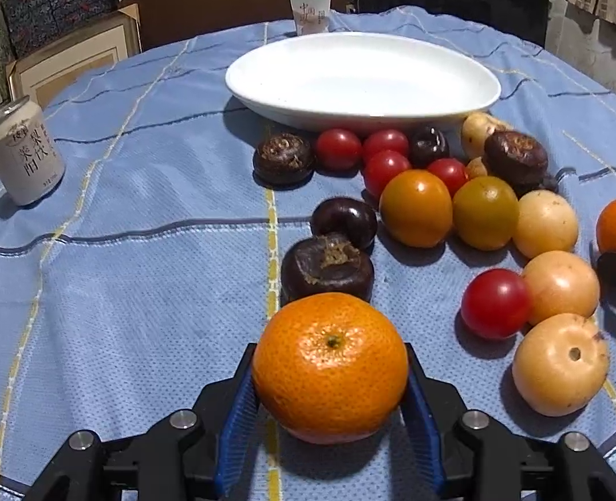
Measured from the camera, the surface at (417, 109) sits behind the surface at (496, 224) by 12.5 centimeters.
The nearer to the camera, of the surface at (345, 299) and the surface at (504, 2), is the surface at (345, 299).
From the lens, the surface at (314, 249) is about 15.4 centimeters away.
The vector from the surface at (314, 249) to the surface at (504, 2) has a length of 193.5 centimeters.
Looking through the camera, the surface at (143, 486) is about 5.2 centimeters away.
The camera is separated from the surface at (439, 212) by 16.0 centimeters.
